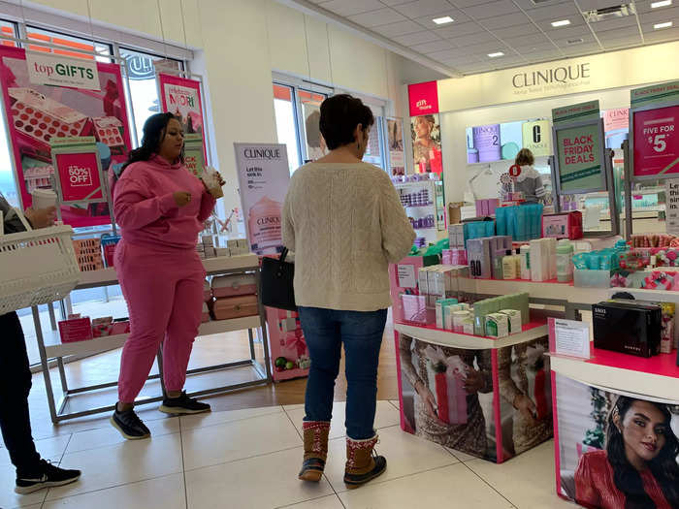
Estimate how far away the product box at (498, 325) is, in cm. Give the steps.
Edge pixels: (497, 312), (497, 338)
True size ≈ 10.9 cm
Size in pixels = 338 - 312 = 26 px
Focal length ≈ 550 px
Distance = focal length * true size / size in pixels = 550 * 10.9 / 26 = 230.6 cm
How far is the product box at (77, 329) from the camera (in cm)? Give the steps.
Edge pixels: (59, 331), (91, 326)
True size ≈ 21.0 cm
Size in pixels = sqrt((91 - 59)^2 + (331 - 326)^2) = 32 px
Distance = focal length * true size / size in pixels = 550 * 21.0 / 32 = 360.9 cm
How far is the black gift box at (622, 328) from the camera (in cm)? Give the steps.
Edge pixels: (592, 328), (662, 328)
True size ≈ 24.9 cm
Size in pixels = 662 - 592 = 70 px
Distance = focal length * true size / size in pixels = 550 * 24.9 / 70 = 195.6 cm
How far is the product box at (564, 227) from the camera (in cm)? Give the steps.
Edge pixels: (541, 225), (582, 225)
True size ≈ 22.4 cm
Size in pixels = 582 - 541 = 41 px
Distance = focal length * true size / size in pixels = 550 * 22.4 / 41 = 300.5 cm
